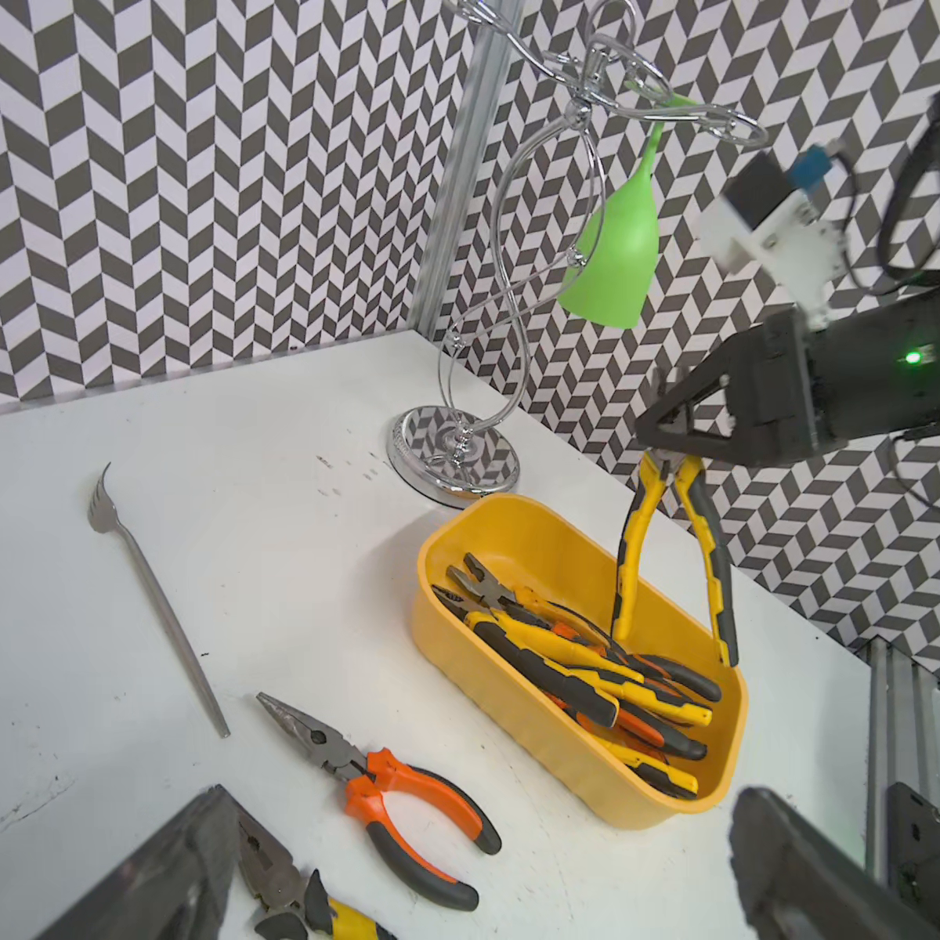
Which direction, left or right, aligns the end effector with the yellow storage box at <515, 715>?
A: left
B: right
B
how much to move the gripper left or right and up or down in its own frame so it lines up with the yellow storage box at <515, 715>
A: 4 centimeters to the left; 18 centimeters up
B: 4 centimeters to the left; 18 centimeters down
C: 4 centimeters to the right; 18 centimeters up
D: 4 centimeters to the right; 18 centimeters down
D
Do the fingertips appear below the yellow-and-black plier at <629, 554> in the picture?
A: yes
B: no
A
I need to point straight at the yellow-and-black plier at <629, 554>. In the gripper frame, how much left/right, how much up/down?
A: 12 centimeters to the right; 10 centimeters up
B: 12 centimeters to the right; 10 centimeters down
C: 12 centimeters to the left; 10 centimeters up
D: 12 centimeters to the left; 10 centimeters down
B
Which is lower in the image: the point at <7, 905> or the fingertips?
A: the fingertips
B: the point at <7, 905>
B
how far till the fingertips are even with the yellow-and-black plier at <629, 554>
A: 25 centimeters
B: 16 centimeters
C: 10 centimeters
A
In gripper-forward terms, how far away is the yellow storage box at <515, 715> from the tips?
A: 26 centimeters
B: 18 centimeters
B
